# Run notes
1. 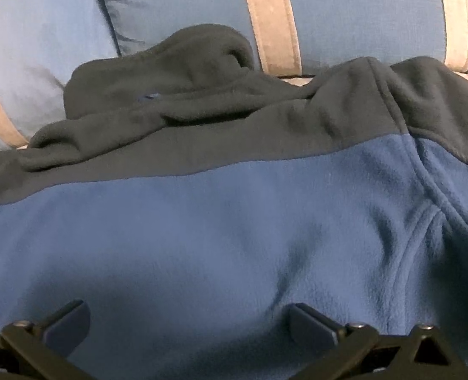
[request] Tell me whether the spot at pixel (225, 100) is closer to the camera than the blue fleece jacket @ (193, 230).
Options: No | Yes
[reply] No
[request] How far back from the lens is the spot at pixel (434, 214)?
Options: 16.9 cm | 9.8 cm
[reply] 16.9 cm
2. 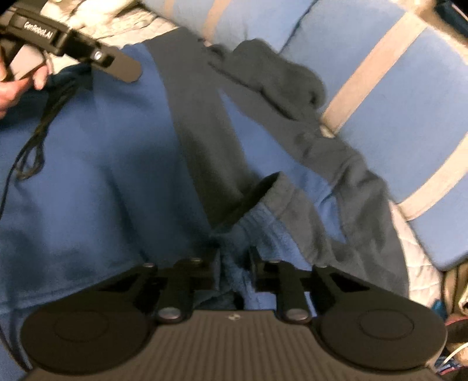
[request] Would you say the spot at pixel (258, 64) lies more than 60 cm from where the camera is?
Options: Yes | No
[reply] No
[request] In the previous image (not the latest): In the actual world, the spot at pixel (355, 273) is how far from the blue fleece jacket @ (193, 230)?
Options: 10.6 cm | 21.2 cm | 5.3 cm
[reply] 10.6 cm
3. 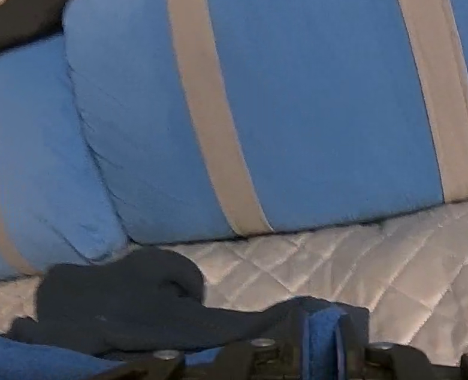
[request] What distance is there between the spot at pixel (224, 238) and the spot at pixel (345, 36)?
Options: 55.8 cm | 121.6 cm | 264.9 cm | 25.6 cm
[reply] 25.6 cm
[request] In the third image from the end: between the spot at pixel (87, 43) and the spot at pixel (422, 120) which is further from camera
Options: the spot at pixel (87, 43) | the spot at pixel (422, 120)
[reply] the spot at pixel (87, 43)
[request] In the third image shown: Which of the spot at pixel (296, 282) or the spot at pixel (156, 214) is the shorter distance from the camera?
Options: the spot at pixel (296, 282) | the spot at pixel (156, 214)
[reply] the spot at pixel (296, 282)
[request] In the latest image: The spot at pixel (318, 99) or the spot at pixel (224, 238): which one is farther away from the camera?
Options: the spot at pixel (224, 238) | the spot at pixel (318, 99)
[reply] the spot at pixel (224, 238)
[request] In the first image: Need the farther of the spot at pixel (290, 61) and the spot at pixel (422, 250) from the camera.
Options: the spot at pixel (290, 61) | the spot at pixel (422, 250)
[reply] the spot at pixel (290, 61)
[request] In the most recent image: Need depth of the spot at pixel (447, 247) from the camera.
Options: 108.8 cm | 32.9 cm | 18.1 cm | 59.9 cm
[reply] 32.9 cm
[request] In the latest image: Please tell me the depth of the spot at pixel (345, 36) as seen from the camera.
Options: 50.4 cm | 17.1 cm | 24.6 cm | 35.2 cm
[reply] 35.2 cm
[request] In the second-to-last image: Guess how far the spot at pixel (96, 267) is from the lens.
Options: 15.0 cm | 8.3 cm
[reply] 15.0 cm
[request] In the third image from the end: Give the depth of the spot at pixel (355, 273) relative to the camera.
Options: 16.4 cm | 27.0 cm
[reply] 16.4 cm
